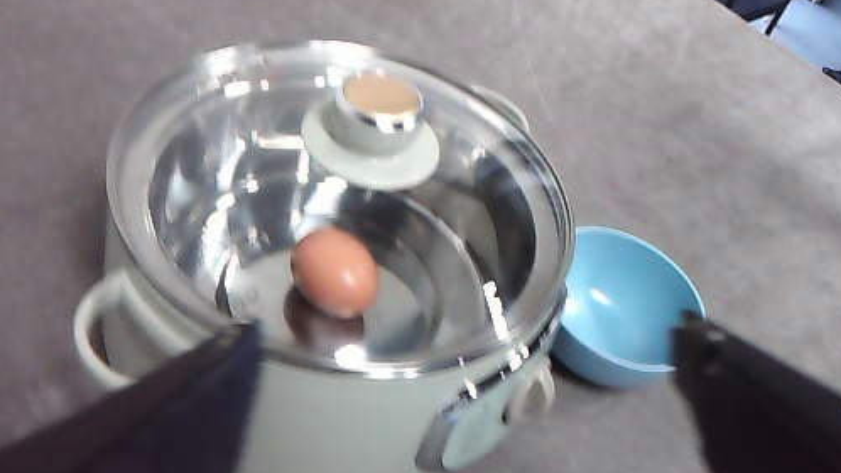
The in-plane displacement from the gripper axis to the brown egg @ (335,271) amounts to 75mm to the left and 122mm down.
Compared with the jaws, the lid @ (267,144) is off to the left.
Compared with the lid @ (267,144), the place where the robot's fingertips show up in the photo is lower.
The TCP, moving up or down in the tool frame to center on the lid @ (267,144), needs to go 66mm down.
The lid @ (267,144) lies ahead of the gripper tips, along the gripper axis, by 322mm.
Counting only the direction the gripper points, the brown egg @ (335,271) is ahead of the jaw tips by 266mm.
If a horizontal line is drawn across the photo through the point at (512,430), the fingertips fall above it.
